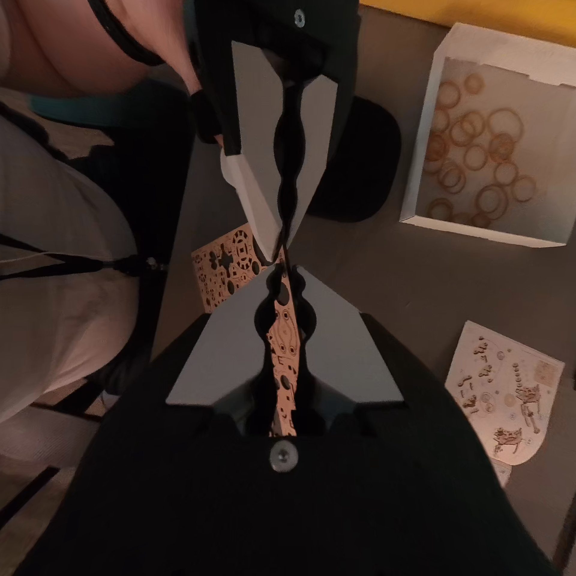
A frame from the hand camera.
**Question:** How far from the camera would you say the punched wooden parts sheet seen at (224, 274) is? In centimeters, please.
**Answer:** 20.9

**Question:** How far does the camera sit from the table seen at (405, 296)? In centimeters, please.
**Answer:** 29.0

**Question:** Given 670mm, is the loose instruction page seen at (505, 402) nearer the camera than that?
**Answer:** yep

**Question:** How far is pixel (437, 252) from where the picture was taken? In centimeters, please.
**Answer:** 28.6

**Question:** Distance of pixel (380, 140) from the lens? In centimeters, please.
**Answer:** 25.8

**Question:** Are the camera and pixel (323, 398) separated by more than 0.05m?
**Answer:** yep

